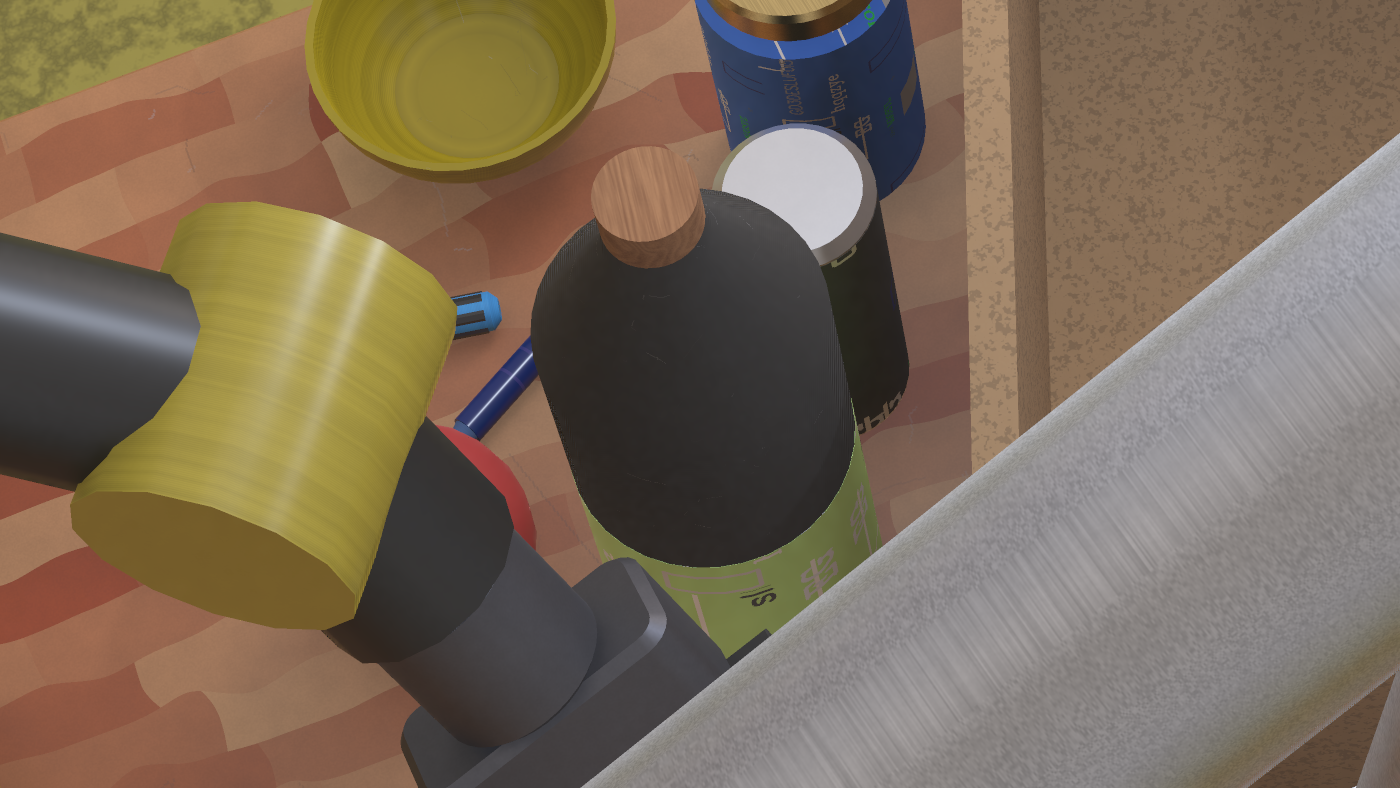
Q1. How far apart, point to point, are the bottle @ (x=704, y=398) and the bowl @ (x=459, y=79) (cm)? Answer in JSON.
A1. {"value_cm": 37}

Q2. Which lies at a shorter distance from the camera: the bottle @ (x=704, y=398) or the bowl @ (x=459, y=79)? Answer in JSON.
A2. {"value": "bottle"}

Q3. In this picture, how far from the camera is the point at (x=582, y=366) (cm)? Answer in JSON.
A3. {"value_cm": 140}

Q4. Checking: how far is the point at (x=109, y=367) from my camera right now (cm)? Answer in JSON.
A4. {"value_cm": 123}

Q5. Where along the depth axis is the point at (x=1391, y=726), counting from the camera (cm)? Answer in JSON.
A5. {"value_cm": 118}

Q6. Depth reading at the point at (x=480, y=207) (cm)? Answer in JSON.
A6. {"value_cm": 171}

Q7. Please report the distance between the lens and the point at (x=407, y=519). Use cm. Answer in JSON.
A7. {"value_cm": 127}

